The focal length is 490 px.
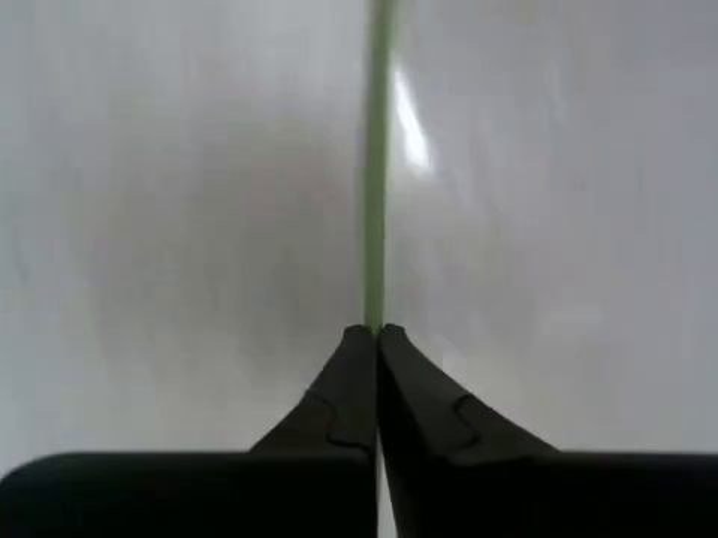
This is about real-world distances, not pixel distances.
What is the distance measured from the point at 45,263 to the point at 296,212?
2.22 inches

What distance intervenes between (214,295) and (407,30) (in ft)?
0.23

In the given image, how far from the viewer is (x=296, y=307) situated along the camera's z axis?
0.359 feet

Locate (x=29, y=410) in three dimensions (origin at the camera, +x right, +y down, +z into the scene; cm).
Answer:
(-7.7, 3.3, 10.7)

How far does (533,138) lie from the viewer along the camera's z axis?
108 mm

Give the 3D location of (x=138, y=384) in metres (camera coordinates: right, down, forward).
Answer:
(-0.051, 0.027, 0.109)

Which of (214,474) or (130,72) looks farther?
(130,72)

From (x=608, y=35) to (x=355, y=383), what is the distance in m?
0.09

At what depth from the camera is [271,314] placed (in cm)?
10.9

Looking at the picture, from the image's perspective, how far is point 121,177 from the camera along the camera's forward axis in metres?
0.10

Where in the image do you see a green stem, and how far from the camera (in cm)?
(379, 166), 10.6 cm

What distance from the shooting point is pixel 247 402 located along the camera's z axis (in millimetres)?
112

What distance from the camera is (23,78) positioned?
0.307ft

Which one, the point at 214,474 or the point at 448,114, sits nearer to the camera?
the point at 214,474

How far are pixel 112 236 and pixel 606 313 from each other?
115 mm

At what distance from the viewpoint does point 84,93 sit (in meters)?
0.10

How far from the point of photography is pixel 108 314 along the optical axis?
10.5 centimetres
